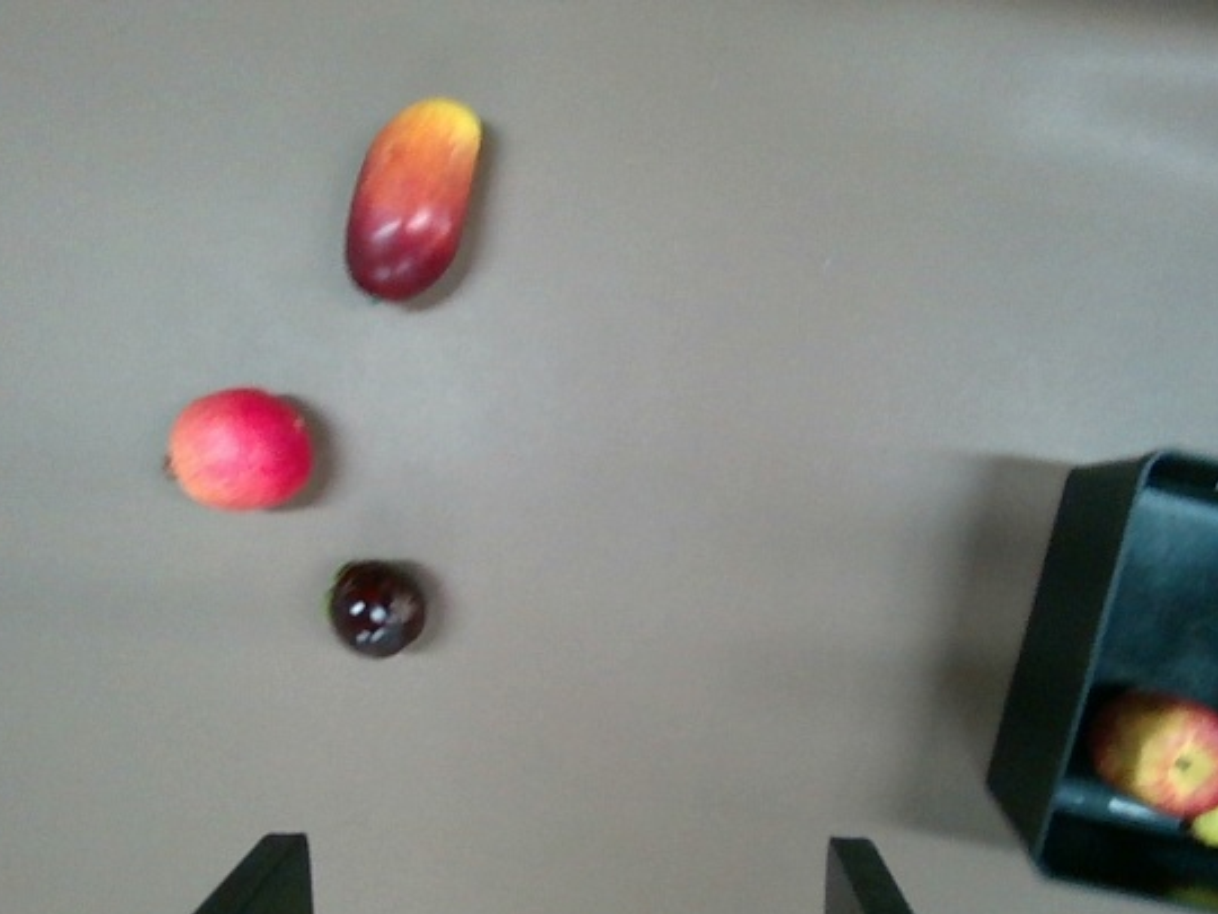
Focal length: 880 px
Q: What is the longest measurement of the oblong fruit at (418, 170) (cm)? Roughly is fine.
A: 11 cm.
